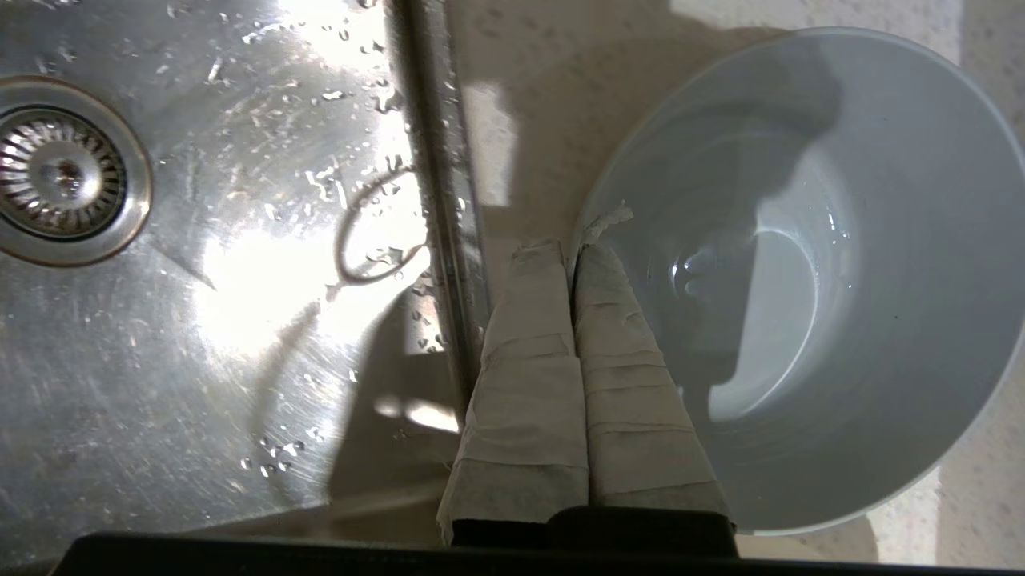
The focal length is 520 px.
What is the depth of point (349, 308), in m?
0.369
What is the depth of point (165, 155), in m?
0.336
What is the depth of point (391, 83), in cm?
34.4
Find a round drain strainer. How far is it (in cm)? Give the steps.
Location: (73, 158)
Edge pixels: (75, 89), (75, 264)
Span in the image = 264 - 89 = 175 px
Real span ≈ 11.3 cm
Distance = focal length * real span / span in the image = 520 * 11.3 / 175 = 33.6 cm
